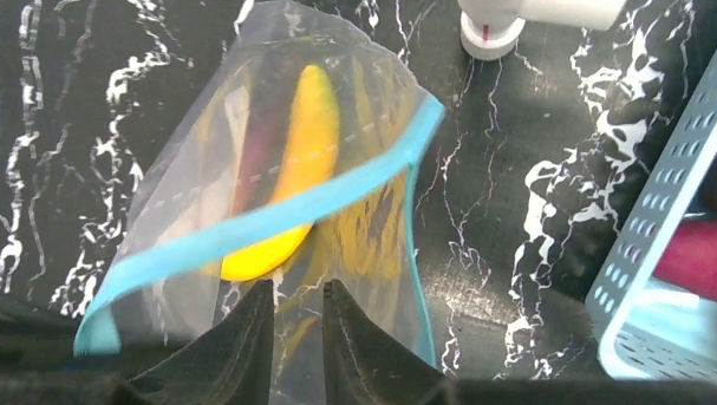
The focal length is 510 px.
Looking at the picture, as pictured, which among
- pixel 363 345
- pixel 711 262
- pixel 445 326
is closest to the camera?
pixel 363 345

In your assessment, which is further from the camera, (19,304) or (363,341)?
(19,304)

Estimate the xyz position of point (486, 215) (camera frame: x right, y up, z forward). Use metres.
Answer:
(0.083, -0.009, 0.348)

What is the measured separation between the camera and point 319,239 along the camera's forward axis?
1.190 ft

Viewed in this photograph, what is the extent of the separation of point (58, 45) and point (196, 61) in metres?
0.13

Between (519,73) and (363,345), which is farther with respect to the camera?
(519,73)

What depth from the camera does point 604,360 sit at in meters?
0.26

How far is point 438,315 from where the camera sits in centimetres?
36.0

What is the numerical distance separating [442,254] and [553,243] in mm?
70

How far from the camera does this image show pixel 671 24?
1.045 feet

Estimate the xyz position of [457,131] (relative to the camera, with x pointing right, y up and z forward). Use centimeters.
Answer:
(6.4, 4.6, 34.7)

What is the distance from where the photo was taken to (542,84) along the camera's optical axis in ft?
1.10

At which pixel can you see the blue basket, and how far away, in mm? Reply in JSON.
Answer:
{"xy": [680, 196], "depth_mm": 250}

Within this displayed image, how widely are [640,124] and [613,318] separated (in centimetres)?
13.1

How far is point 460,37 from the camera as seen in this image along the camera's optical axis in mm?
341

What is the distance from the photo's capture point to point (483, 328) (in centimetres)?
35.5

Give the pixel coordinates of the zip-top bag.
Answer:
(193, 232)

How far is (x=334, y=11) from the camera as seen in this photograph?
0.35 metres

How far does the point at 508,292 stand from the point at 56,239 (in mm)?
370
